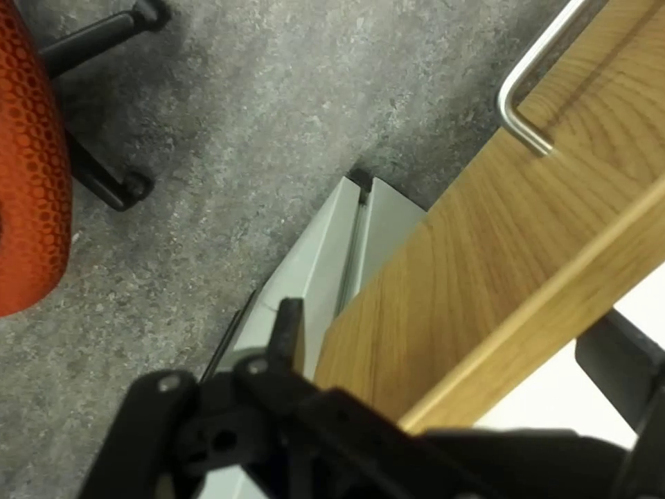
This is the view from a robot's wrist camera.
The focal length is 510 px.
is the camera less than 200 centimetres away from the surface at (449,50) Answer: yes
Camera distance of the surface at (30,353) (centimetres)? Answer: Looks like 132 centimetres.
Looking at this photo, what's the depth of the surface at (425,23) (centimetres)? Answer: 87 centimetres or so.
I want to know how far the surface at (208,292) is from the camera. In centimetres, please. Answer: Around 116 centimetres.
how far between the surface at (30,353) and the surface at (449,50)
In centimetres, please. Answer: 123 centimetres or so.
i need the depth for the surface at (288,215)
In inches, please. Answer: 41 inches from the camera.
